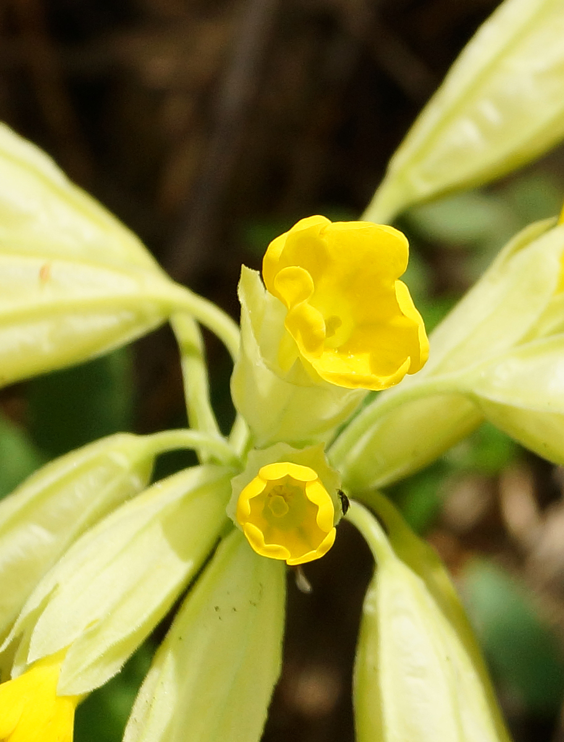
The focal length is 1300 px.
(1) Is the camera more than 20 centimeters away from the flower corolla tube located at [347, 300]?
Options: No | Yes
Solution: No
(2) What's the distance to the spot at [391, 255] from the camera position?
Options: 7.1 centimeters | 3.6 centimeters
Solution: 7.1 centimeters
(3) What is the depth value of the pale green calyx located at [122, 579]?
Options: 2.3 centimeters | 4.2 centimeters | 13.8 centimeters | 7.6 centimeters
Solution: 7.6 centimeters
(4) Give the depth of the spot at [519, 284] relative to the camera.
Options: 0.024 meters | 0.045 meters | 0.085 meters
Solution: 0.085 meters
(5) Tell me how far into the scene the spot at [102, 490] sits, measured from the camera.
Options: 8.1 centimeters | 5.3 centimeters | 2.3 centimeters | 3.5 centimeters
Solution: 8.1 centimeters
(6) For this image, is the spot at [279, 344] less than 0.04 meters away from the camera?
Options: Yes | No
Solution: No
